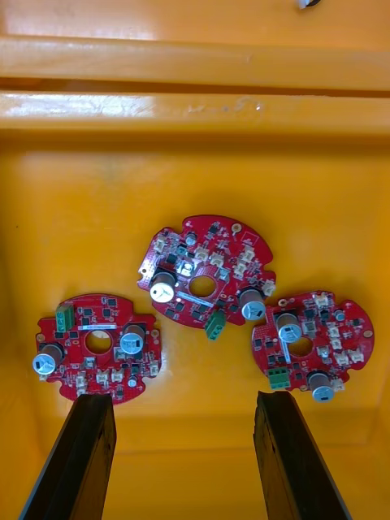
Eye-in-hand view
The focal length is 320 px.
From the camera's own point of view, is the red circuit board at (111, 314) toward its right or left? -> left
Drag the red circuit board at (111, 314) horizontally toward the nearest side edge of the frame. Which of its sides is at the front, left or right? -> left
